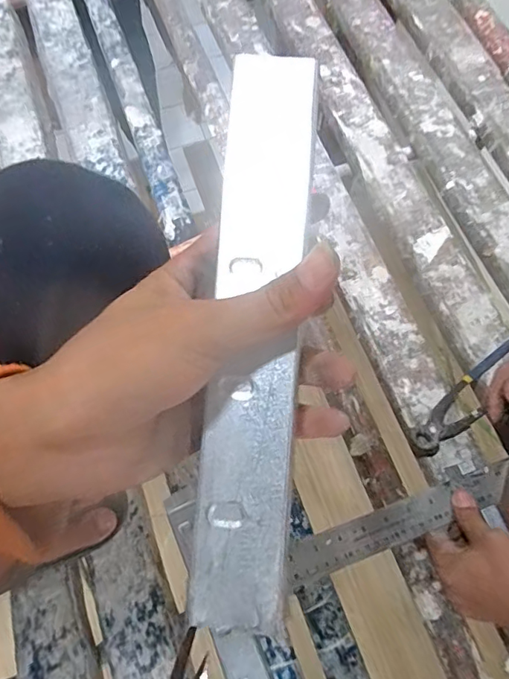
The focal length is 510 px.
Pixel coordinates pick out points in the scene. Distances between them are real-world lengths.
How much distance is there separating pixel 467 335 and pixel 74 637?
1.797 ft

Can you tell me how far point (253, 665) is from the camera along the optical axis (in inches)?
19.12

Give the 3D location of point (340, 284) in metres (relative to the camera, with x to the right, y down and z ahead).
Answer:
(0.110, -0.070, 0.656)

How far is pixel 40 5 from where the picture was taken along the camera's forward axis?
84.8 cm

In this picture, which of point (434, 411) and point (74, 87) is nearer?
point (434, 411)

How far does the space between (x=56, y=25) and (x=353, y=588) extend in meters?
2.024

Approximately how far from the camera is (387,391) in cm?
60.9

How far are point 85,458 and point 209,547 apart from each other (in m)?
0.063

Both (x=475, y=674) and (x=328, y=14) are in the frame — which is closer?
(x=475, y=674)

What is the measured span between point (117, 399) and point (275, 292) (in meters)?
0.072

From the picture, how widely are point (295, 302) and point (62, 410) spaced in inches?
3.67

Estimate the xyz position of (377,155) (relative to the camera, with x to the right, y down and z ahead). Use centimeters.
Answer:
(17.5, -26.0, 72.8)

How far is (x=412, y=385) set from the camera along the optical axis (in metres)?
0.601

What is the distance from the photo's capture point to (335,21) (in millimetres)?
838

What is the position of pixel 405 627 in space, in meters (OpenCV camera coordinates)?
(0.562, 1.073, 1.914)

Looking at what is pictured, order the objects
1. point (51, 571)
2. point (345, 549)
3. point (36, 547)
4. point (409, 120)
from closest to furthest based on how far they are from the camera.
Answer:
point (36, 547), point (345, 549), point (51, 571), point (409, 120)

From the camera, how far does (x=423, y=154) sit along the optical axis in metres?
0.748

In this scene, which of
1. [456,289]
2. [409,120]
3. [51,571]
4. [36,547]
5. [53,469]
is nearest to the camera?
[53,469]

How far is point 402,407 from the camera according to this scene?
1.950ft

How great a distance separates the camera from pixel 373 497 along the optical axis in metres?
0.572

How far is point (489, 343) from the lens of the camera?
2.044ft

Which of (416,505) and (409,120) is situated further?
(409,120)

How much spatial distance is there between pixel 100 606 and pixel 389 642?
1776mm
